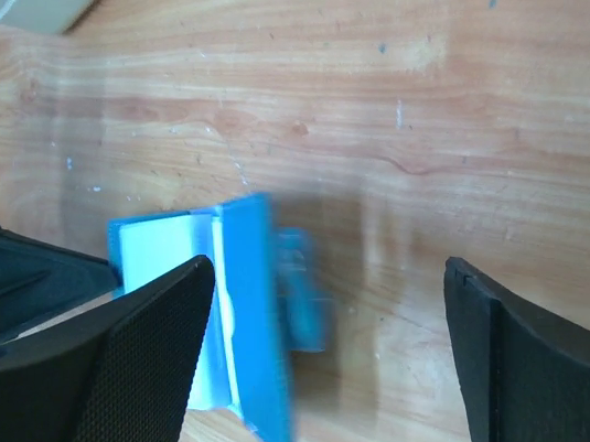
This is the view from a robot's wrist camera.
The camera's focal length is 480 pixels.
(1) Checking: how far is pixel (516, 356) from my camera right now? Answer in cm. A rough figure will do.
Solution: Depth: 8 cm.
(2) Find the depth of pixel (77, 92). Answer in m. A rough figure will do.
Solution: Pixel (77, 92) sits about 0.35 m away.
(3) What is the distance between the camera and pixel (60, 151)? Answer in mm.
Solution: 366 mm.
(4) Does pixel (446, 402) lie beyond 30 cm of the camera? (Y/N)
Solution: N
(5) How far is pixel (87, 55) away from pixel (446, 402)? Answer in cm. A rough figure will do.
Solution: Close to 32 cm.
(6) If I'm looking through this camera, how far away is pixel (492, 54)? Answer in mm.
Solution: 161 mm from the camera.
